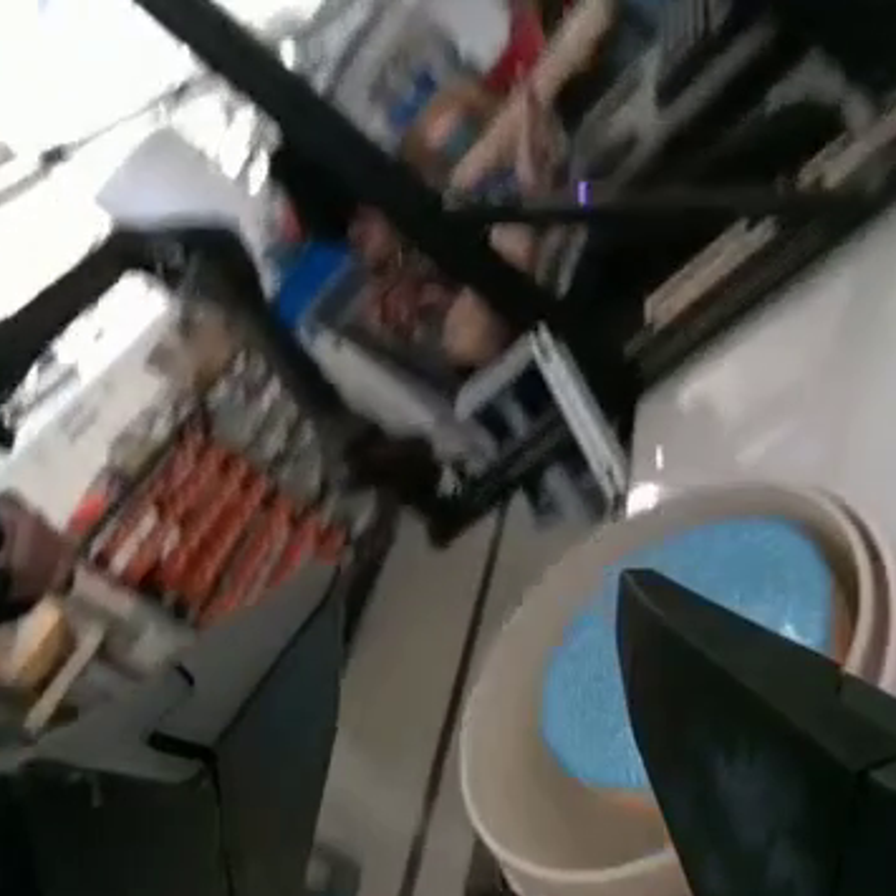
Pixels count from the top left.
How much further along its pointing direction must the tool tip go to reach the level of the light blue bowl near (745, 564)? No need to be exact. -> 16 cm
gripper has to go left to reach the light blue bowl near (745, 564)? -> no
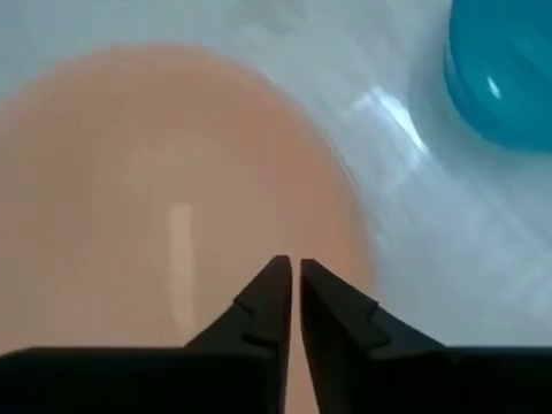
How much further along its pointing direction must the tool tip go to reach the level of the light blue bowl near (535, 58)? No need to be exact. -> 10 cm
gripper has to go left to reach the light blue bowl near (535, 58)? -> no
